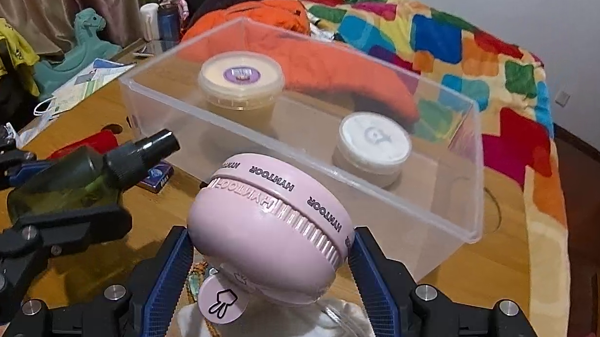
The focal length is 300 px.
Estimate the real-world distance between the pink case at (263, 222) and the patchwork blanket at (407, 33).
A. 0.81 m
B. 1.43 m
A
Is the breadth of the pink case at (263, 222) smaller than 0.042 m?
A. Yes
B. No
B
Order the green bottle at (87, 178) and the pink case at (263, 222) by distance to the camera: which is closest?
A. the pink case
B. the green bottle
A
